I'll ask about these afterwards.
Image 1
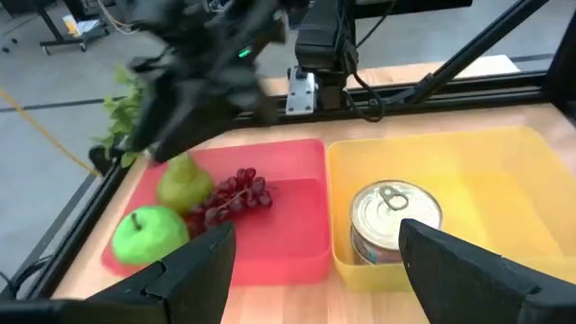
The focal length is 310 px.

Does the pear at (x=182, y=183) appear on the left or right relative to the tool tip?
left

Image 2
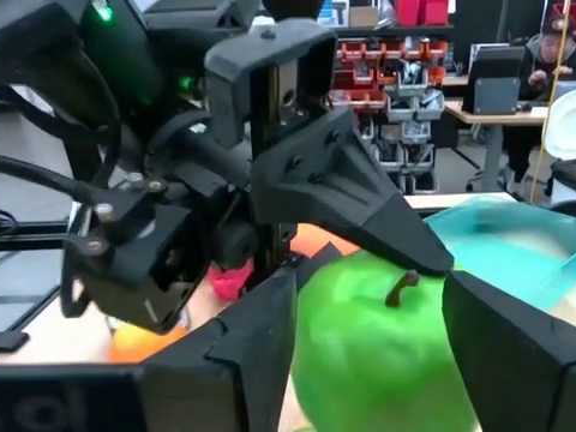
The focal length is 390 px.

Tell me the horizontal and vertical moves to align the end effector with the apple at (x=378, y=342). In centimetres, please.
right by 0.5 cm; down by 2.5 cm

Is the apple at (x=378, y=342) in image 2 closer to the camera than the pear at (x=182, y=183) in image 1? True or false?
true

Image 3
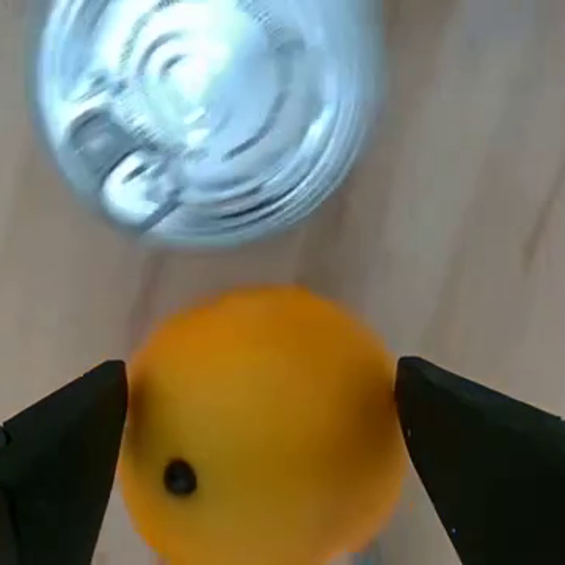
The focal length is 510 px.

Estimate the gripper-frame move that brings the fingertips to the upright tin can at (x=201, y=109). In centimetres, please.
left by 1.3 cm; up by 5.4 cm; forward by 3.8 cm

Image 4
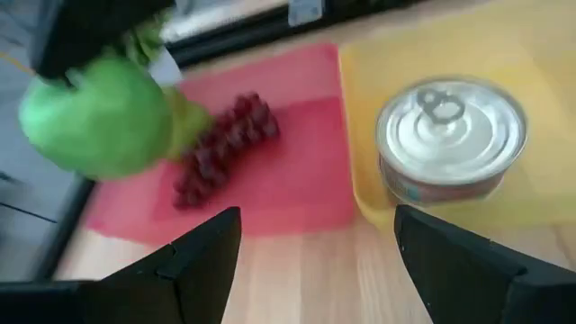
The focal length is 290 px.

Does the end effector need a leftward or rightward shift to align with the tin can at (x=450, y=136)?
right

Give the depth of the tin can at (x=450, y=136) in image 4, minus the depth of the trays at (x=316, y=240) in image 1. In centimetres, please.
-20.8 cm

